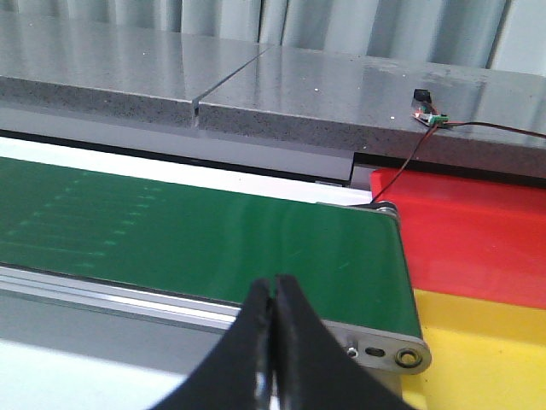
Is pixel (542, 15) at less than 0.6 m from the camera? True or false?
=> False
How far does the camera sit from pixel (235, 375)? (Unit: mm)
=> 70 mm.
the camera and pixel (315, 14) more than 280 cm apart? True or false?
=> False
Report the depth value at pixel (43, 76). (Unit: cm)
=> Approximately 61.7 cm.
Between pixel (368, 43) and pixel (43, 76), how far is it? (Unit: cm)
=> approx 85.0 cm
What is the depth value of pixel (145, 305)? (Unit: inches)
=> Close to 10.8 in.
